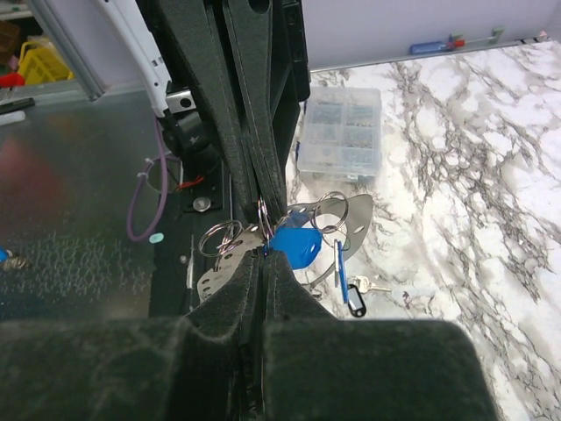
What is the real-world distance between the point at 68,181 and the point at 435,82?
75.4 cm

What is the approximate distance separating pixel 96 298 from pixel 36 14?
531 millimetres

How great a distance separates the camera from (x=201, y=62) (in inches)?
5.05

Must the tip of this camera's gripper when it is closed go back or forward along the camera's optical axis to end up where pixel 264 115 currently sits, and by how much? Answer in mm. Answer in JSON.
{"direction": "back", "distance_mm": 20}

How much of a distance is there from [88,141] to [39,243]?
0.233 meters

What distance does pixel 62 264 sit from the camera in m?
0.548

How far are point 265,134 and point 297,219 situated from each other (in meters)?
0.041

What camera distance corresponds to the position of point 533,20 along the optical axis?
0.780 metres

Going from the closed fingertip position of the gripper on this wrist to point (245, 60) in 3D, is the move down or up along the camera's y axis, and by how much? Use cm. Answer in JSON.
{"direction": "up", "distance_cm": 7.6}

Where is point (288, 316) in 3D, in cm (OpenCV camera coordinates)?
(0.1, 2.3, 7.8)

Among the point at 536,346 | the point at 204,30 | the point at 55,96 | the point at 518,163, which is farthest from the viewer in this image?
the point at 55,96

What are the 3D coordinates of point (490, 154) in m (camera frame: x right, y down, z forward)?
(0.363, -0.102, 0.596)

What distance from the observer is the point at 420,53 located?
2.575ft

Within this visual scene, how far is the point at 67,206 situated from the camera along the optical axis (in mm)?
611

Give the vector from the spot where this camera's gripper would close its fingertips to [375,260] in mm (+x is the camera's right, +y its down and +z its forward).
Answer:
(143, 50, 360)

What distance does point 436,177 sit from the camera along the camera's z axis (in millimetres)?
579

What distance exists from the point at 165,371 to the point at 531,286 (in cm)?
56.8

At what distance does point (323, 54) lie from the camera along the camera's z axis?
2.589ft

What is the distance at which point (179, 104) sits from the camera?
0.189 meters

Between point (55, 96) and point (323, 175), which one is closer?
point (323, 175)

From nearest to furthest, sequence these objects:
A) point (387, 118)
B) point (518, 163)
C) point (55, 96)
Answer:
point (518, 163), point (387, 118), point (55, 96)

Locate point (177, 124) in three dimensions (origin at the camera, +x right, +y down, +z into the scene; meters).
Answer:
(-0.152, -0.126, 0.491)

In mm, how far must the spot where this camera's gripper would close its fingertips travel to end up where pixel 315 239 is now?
21

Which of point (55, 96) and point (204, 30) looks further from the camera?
point (55, 96)

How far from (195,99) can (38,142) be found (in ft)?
2.357

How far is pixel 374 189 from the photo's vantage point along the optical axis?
0.577 m

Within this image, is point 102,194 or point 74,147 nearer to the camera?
point 102,194
